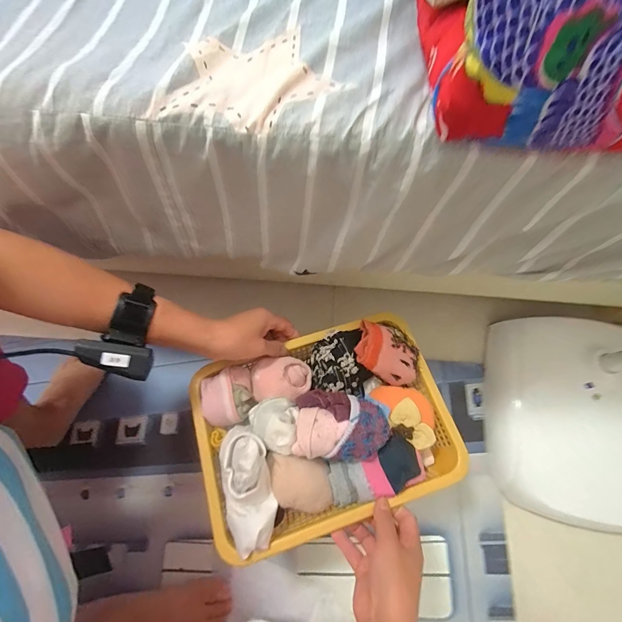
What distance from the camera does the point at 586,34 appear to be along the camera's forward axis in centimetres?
15.8

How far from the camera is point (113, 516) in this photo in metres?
0.537

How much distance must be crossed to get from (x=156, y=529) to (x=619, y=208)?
730 mm

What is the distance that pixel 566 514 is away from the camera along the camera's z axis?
0.516 m

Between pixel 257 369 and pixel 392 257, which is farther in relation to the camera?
pixel 257 369

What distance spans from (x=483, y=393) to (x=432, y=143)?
0.508 meters

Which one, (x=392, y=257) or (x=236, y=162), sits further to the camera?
(x=392, y=257)

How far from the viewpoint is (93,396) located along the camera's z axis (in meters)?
0.599

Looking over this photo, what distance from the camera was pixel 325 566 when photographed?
0.510 metres

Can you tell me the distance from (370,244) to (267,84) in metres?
0.173

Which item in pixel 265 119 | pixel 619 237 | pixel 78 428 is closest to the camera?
pixel 265 119

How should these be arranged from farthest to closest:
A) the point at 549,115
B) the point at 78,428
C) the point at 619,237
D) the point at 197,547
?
the point at 78,428 → the point at 197,547 → the point at 619,237 → the point at 549,115

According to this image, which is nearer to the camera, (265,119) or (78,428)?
(265,119)

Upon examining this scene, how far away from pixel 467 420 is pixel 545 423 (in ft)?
0.401

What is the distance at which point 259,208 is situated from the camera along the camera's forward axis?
12.56 inches

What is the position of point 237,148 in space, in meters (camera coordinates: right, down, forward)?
(-0.059, -0.132, 0.263)

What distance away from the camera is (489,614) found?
1.596 ft

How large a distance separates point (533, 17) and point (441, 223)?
0.575ft

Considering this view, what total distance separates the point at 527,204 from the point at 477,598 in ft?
1.883

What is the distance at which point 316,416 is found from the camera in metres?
0.381

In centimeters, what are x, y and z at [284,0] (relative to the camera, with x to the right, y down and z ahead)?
(-2.5, -30.3, 31.6)

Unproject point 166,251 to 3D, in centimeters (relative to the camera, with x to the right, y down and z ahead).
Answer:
(-18.6, -7.6, 41.7)

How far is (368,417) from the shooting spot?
0.372 m
